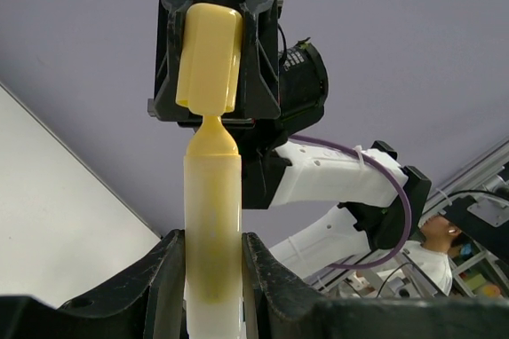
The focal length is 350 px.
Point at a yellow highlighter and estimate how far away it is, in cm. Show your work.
Pixel: (208, 79)
Edges: (184, 174), (240, 174)
Span in the image = 240 - 184 = 56 px
True span ≈ 2.3 cm
Depth = focal length * true span / span in the image = 350 * 2.3 / 56 = 14.4 cm
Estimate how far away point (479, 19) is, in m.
0.655
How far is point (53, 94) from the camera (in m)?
0.720
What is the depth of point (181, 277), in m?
0.120
